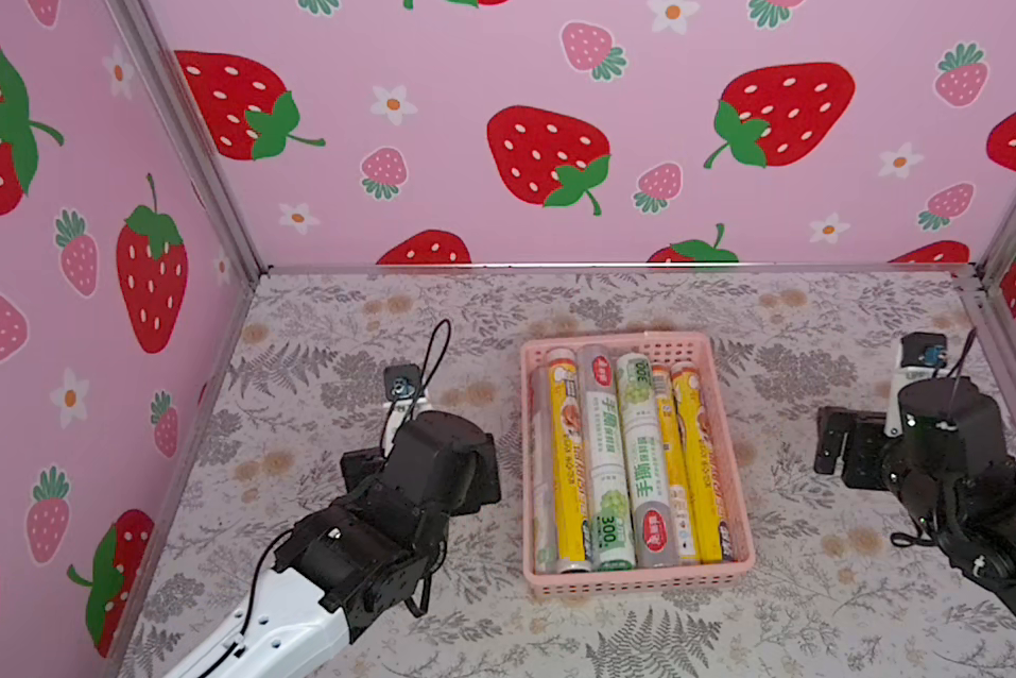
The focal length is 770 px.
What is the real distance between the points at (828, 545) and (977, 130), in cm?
61.5
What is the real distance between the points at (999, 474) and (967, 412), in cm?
5.9
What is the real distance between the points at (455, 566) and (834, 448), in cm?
47.0
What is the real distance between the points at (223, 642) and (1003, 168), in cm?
115.2
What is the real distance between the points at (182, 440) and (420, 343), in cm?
35.0
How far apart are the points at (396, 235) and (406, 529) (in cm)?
74.6
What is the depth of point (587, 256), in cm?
126.1
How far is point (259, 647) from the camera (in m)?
0.481
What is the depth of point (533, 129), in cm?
108.0
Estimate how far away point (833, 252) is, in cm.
126.0
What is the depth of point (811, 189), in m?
1.160
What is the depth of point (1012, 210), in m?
1.179
